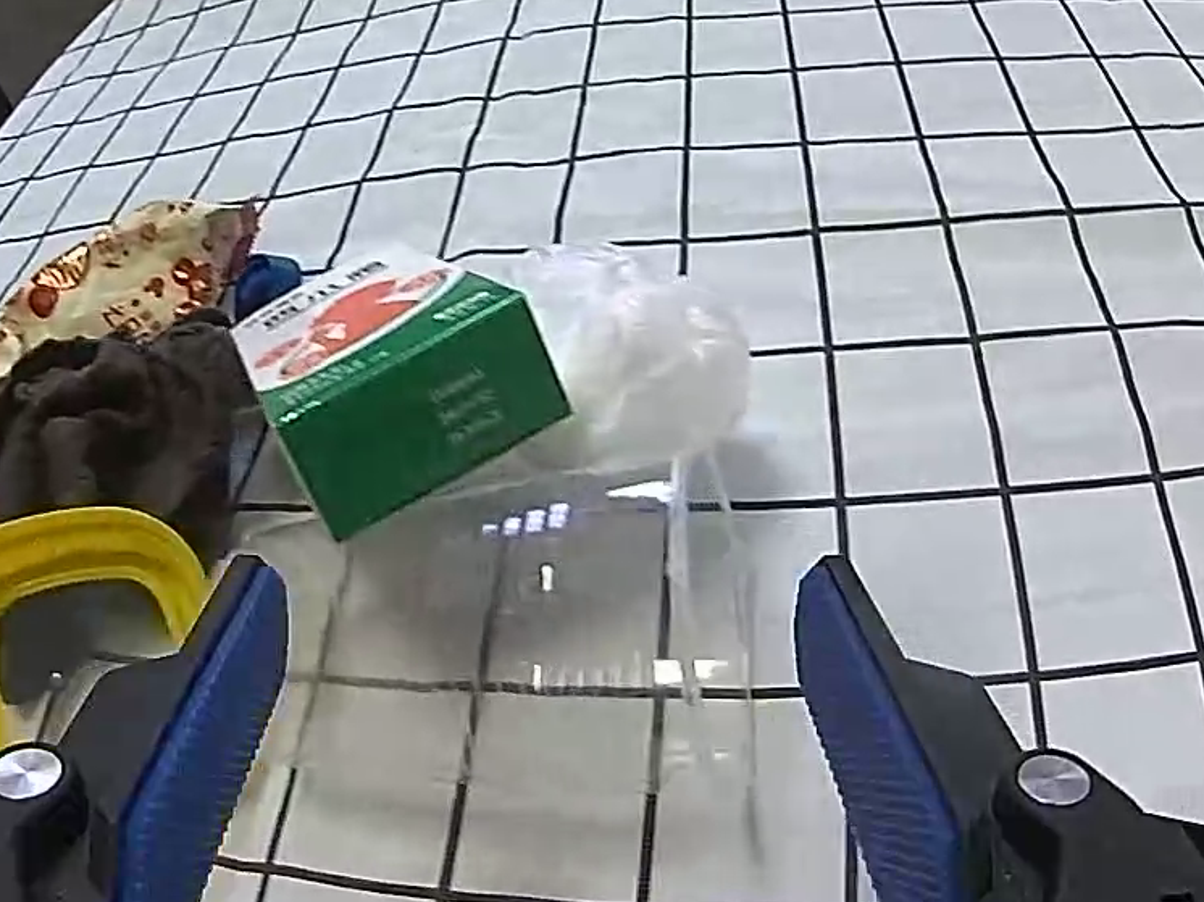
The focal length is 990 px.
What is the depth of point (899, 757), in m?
0.08
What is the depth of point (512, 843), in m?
0.18
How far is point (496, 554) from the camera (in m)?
0.23
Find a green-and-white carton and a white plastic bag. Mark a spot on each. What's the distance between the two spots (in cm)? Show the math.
Green-and-white carton: pixel (399, 388), depth ≈ 17.2 cm
White plastic bag: pixel (647, 357), depth ≈ 19.3 cm
Difference in the image plane ≈ 4.6 cm
Depth difference = 19.3 - 17.2 = 2.1 cm
Straight-line distance = √(difference in the image plane² + depth difference²) = √(4.6² + 2.1²) = 5.1 cm
